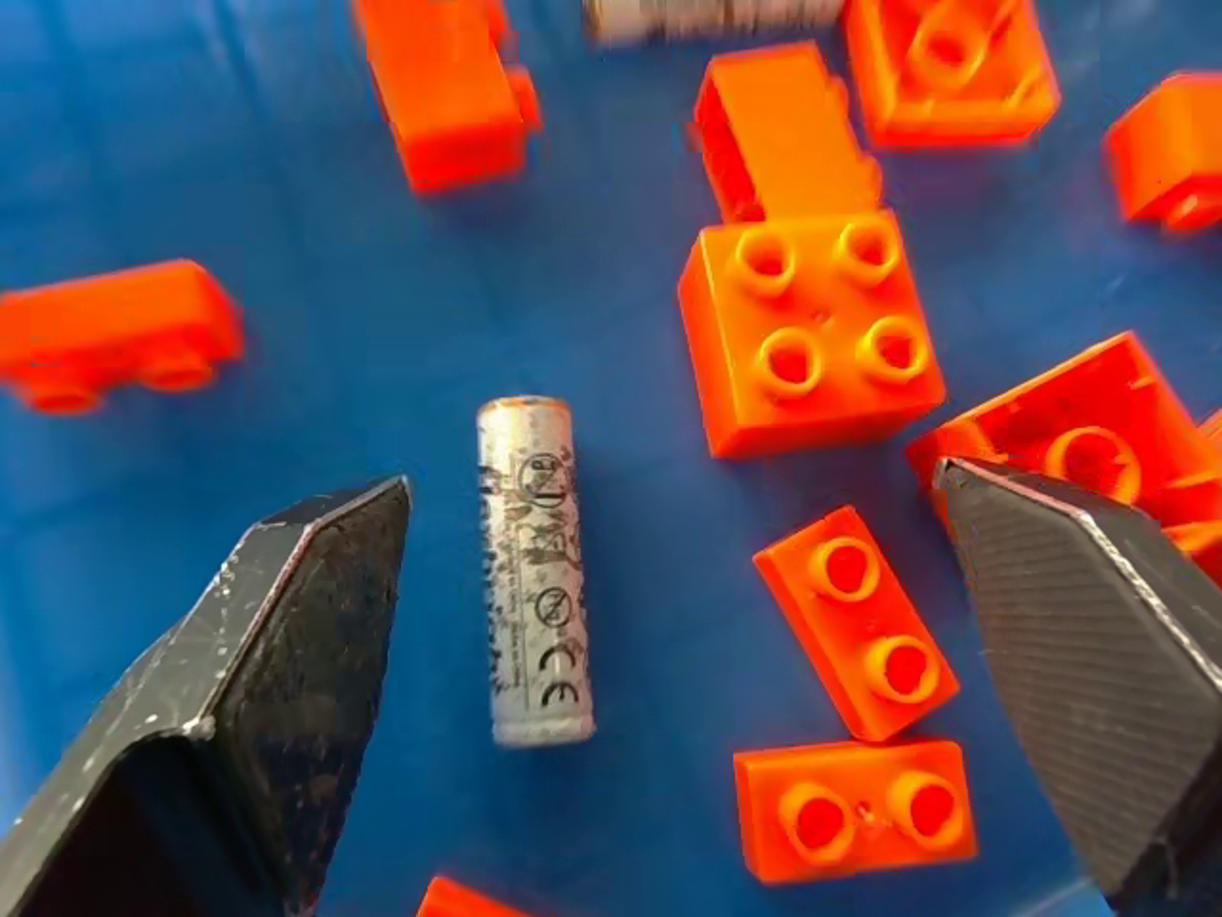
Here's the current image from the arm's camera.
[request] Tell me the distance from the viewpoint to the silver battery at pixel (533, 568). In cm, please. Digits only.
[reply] 10.4
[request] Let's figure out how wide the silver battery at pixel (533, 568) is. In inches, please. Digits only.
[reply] 0.5
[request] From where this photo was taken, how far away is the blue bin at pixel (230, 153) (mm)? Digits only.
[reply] 126
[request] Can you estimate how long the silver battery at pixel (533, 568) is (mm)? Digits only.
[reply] 48
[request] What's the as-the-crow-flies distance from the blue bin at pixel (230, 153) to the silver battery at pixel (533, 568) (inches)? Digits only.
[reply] 3.5
